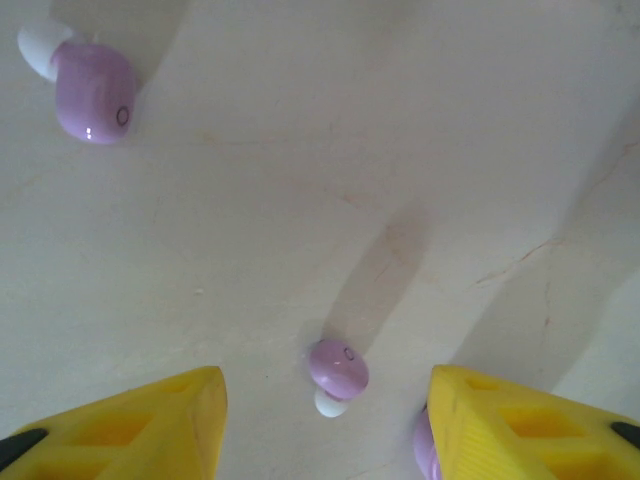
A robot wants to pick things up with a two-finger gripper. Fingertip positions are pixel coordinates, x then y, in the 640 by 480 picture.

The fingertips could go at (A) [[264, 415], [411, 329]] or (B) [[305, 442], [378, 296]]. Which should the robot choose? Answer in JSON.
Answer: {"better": "A", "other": "slips"}

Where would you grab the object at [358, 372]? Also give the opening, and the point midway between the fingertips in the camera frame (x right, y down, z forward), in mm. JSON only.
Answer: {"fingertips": [[289, 403], [390, 342]], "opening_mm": 40, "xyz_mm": [7, 45, 133]}

